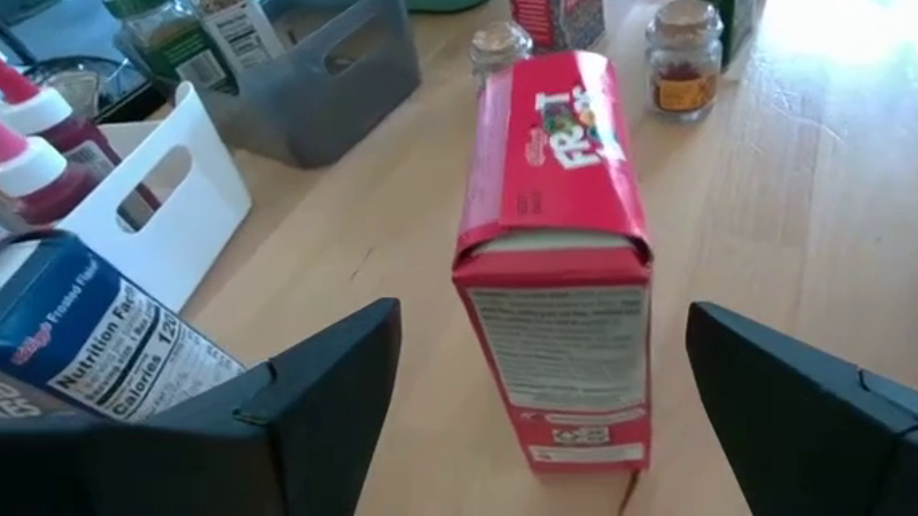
Query: If someone said the camera shows the red-capped bottle at x=32, y=108 on the gripper's left, would you disagree or agree?
Result: agree
Query: Scanning the image from right to left, would you reach the red-capped bottle at x=32, y=108 before or after the gripper?
Result: after
Query: Hit the pink-capped bottle at x=29, y=171 from its right side, as seen in the image: would it move toward the picture's middle?
Result: no
